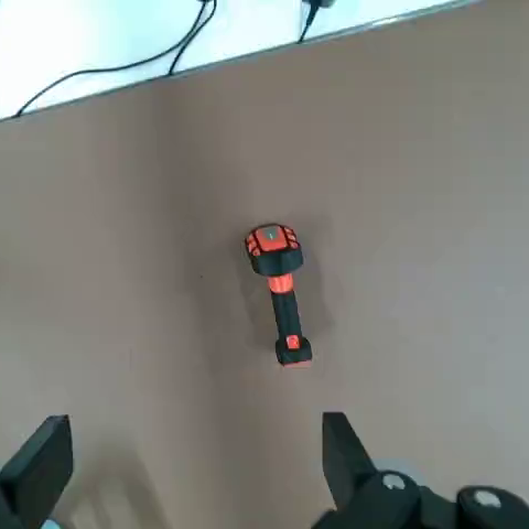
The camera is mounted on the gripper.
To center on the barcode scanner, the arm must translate right.
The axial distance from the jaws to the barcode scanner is 410 millimeters.
